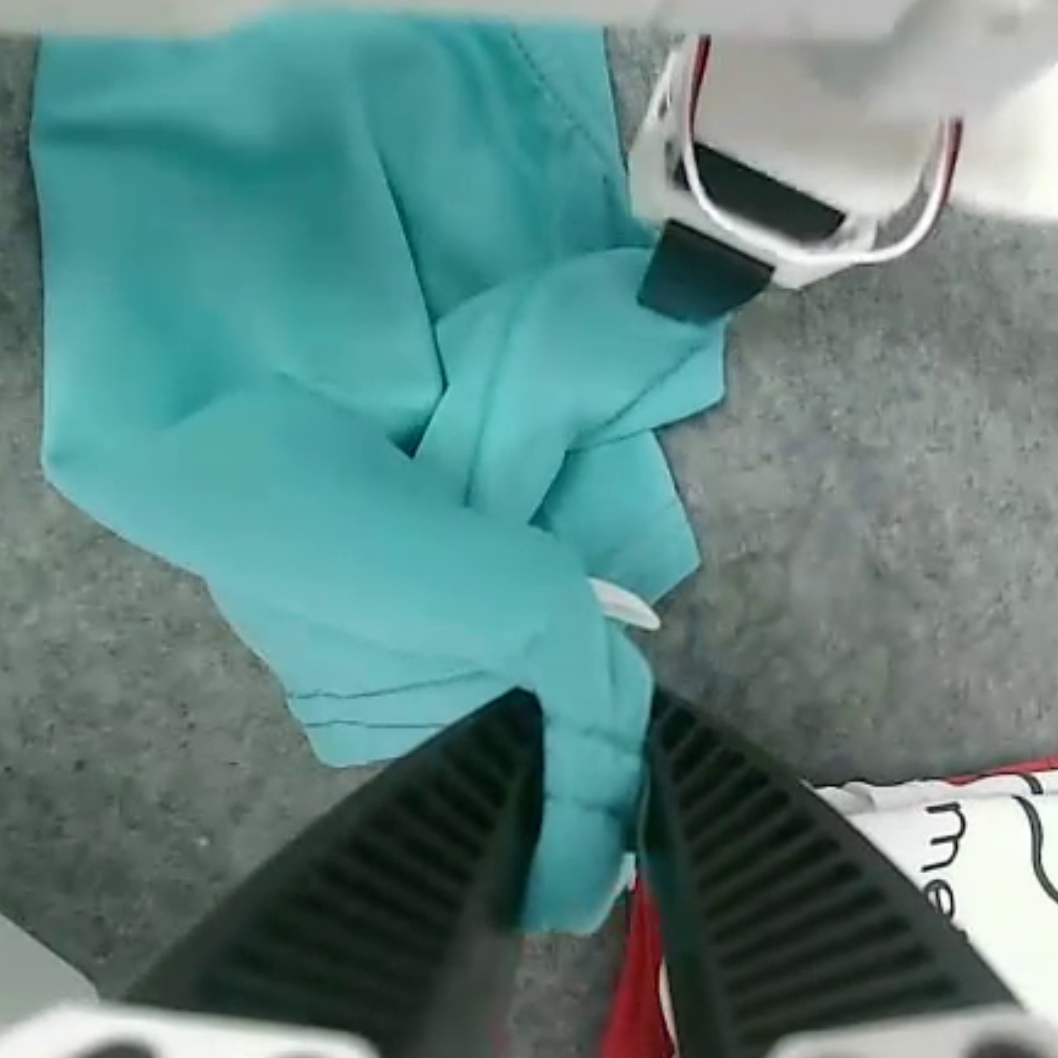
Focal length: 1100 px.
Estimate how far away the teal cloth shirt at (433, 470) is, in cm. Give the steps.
Real size ≈ 14.9 cm
Edges: (58, 486), (663, 461)
Apparent size = √((663 − 58)² + (486 − 461)²) = 606 px
Distance from the camera = focal length × real size / apparent size = 1100 × 14.9 / 606 = 27.0 cm
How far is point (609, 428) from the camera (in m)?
0.298
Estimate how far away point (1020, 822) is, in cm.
31.7
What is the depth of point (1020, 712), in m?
0.380
